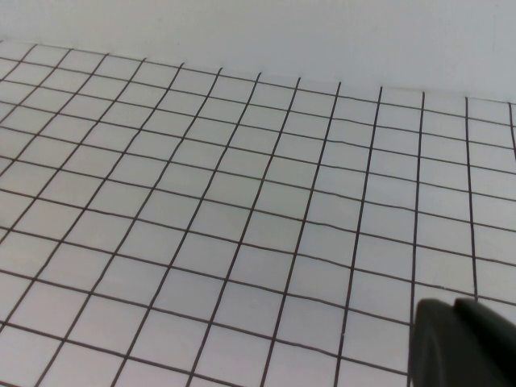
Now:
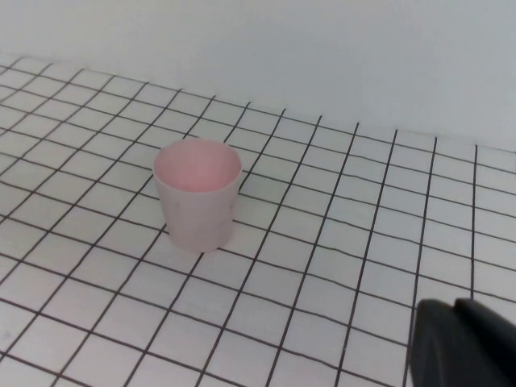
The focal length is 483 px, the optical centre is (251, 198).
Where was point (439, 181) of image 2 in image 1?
[430, 139]
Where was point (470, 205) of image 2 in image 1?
[465, 163]
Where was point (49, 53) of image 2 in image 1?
out of view
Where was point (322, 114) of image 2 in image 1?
[300, 76]
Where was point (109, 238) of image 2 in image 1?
[77, 232]
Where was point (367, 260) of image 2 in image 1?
[360, 233]
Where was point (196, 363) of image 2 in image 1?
[184, 365]
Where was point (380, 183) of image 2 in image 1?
[368, 147]
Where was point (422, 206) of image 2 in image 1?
[414, 169]
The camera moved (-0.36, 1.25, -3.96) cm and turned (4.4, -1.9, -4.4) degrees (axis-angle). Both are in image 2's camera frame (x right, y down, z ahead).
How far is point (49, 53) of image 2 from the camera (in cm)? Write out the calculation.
Match in image 1: out of view, so can't triangulate
Depth ≈ 67.6 cm
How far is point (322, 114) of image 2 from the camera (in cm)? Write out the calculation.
Match in image 1: (300, 76)
Lens distortion: small
Without the rotation = (300, 76) rotated by (-4.4, 1.9, 4.4) degrees = (323, 119)
Disparity in y = 119 − 114 = 5 px, too small to triangulate
Depth ≈ 62.2 cm
